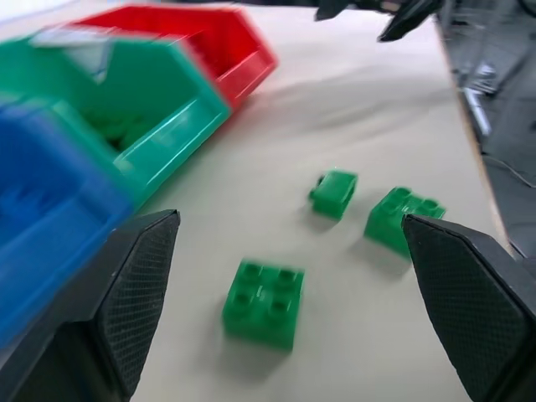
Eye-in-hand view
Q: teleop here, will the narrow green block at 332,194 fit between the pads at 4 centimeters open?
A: Yep
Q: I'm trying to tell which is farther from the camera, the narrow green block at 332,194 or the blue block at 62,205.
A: I think the narrow green block.
